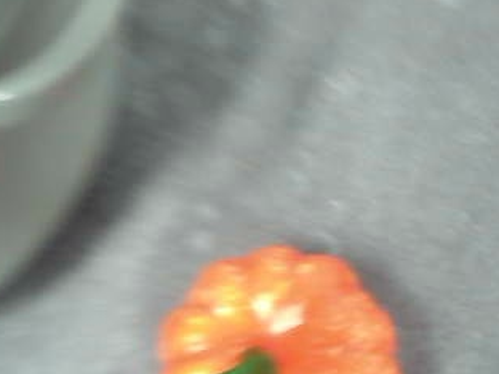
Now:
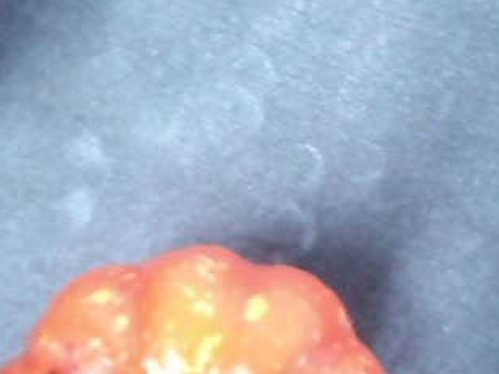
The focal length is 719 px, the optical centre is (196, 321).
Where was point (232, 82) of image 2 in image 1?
[290, 168]
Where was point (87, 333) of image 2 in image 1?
[219, 285]
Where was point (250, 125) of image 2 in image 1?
[300, 192]
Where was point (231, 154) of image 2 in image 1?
[289, 208]
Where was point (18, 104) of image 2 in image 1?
[166, 187]
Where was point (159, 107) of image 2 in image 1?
[246, 185]
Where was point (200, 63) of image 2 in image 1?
[270, 159]
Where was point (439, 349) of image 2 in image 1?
[416, 313]
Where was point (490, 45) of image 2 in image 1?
[441, 140]
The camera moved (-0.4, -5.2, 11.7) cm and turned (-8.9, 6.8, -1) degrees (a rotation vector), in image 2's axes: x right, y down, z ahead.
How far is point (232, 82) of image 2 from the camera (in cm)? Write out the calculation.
Same point in image 1: (290, 168)
Lens distortion: small
With the camera's turn undone = (290, 168) rotated by (8.9, -6.8, 1) degrees = (210, 49)
Disparity in y = 49 − 82 = -33 px
Pixels from centre = 49 − 321 = -272 px
Depth = (focal length × move down − pixels from centre × move ahead) ÷ disparity = (719 × (-5.2) − (-272) × 11.7) ÷ (-33) = (-3738.8 − (-3182.4)) ÷ (-33) = -556.4 ÷ (-33) = 16.9 cm
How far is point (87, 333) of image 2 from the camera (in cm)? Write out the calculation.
Same point in image 1: (219, 285)
Lens distortion: small
With the camera's turn undone = (219, 285) rotated by (8.9, -6.8, 1) degrees = (135, 170)
Disparity in y = 170 − 333 = -163 px
Pixels from centre = 170 − 321 = -151 px
Depth = (focal length × move down − pixels from centre × move ahead) ÷ disparity = (719 × (-5.2) − (-151) × 11.7) ÷ (-163) = (-3738.8 − (-1766.7)) ÷ (-163) = -1972.1 ÷ (-163) = 12.1 cm
